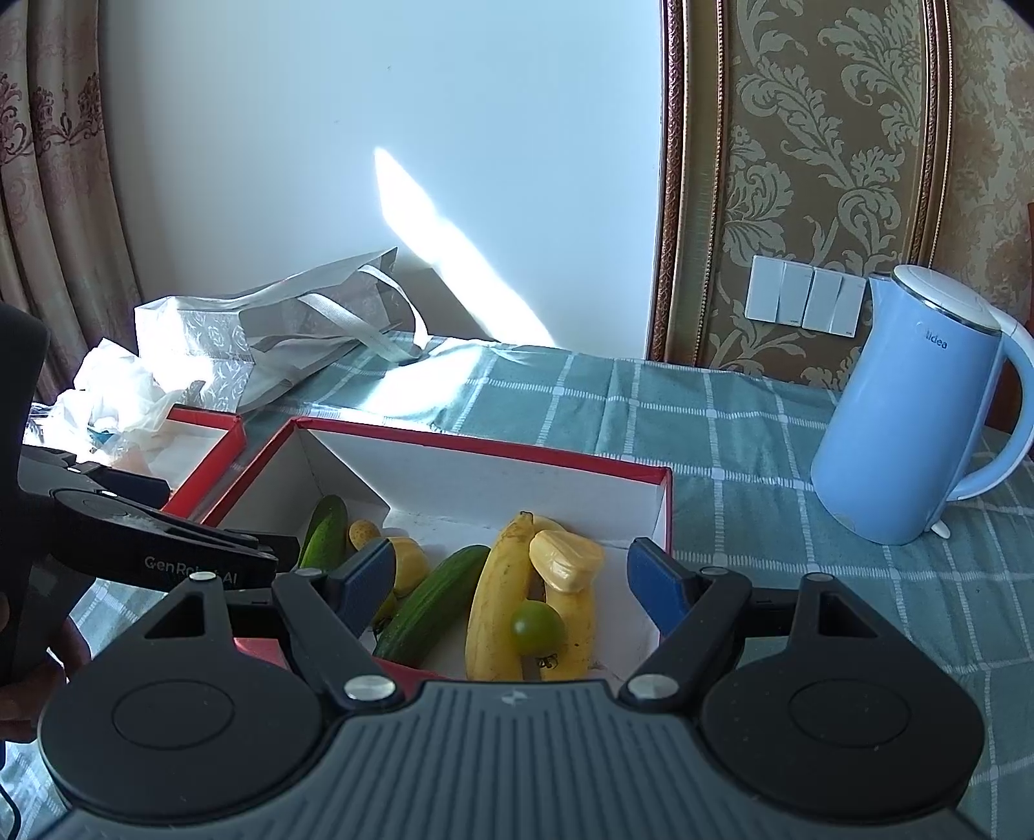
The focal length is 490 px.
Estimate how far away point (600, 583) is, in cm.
35.0
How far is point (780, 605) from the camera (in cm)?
8.0
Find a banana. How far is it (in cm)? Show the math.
Pixel: (504, 579)
Opposite edges: (474, 594), (524, 598)
Size in pixels = √((524 - 474)² + (598 - 594)²) = 50 px
Actual size ≈ 3.3 cm
Distance = focal length · actual size / size in pixels = 490 · 3.3 / 50 = 32.3 cm
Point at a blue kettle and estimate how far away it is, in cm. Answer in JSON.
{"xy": [903, 433], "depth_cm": 30.7}
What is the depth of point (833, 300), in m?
0.534
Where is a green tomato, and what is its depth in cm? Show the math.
Pixel: (536, 628)
Opposite edges: (510, 629), (565, 629)
Size in pixels = 565 - 510 = 55 px
Actual size ≈ 3.2 cm
Distance = focal length · actual size / size in pixels = 490 · 3.2 / 55 = 28.5 cm
